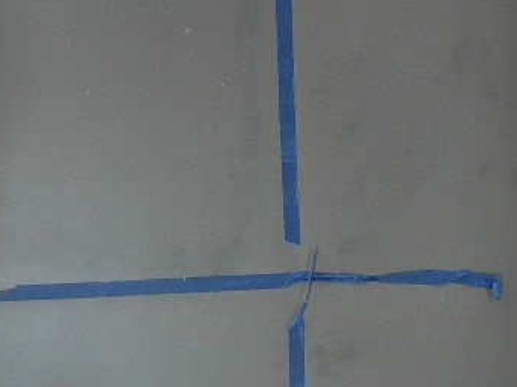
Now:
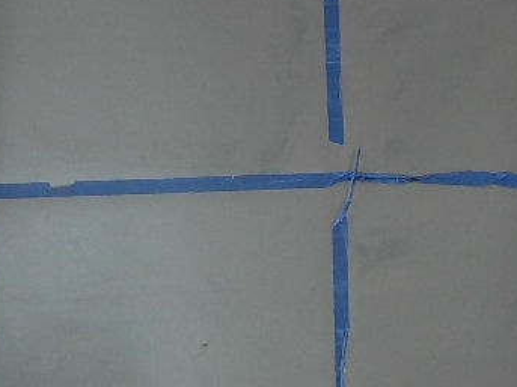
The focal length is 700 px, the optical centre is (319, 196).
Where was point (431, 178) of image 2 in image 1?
[390, 277]
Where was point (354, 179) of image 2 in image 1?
[311, 280]
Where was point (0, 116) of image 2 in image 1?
out of view
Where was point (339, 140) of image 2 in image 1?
[295, 240]
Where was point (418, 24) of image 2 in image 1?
[375, 122]
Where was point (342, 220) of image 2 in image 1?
[299, 321]
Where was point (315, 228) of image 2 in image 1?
[271, 330]
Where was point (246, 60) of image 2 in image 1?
[198, 159]
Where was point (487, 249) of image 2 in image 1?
[447, 348]
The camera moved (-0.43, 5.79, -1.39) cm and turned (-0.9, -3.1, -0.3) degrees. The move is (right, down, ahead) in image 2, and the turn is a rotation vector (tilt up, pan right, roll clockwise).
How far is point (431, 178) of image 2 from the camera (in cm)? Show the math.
Match in image 1: (390, 277)
Lens distortion: small
Without the rotation = (390, 277) rotated by (0.9, 3.1, 0.3) degrees = (428, 267)
Disparity in y = 267 - 178 = 89 px
Pixels from centre = 267 - 196 = 71 px
Depth = (focal length * move down - pixels from centre * move ahead) / disparity = (700 * 5.79 - 71 * (-1.39)) / 89 = (4053 - (-98.69)) / 89 = 4151.69 / 89 = 46.6 cm
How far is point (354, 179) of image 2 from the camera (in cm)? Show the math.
Match in image 1: (311, 280)
Lens distortion: small
Without the rotation = (311, 280) rotated by (0.9, 3.1, 0.3) degrees = (348, 269)
Disparity in y = 269 - 179 = 90 px
Pixels from centre = 269 - 196 = 73 px
Depth = (focal length * move down - pixels from centre * move ahead) / disparity = (700 * 5.79 - 73 * (-1.39)) / 90 = (4053 - (-101.47)) / 90 = 4154.47 / 90 = 46.2 cm
